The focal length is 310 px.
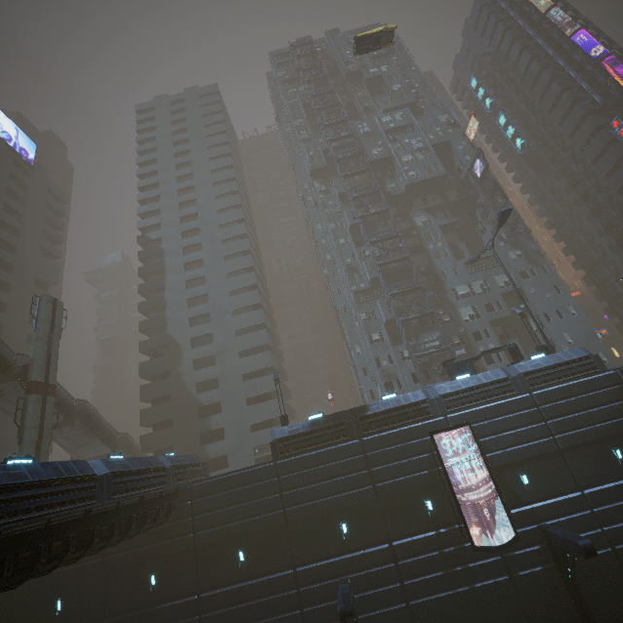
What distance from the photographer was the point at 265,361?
127ft

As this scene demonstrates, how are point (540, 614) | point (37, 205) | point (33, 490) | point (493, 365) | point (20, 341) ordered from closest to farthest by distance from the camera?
point (33, 490) → point (540, 614) → point (493, 365) → point (20, 341) → point (37, 205)

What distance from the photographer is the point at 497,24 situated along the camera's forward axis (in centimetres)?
5772

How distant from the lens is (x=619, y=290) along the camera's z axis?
45.3 metres

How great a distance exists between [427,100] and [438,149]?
14142 mm

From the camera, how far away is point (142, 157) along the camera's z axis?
56198 mm

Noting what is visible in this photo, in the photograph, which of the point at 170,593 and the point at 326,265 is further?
the point at 326,265

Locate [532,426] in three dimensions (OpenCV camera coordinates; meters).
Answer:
(14.49, 7.52, 20.46)

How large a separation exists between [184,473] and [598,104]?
70715mm

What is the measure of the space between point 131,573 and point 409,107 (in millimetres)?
67491

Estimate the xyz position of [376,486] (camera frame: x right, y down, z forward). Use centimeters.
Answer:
(416, 1123, 2001)

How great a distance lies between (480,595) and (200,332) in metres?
36.4

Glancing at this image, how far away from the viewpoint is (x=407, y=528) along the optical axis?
1915 cm

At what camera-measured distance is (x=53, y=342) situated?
90.1 ft

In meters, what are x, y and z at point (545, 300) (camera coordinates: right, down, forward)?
(28.61, -1.37, 38.21)

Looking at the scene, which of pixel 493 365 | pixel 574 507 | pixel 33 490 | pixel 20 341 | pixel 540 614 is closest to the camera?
pixel 33 490

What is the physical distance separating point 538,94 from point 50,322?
7596 cm

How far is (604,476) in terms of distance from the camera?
19151 mm

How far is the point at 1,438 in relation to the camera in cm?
3378

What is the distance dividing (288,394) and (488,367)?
1027 inches

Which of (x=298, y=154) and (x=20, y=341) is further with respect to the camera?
(x=298, y=154)

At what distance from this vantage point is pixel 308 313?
250ft

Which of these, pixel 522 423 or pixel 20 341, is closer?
pixel 522 423
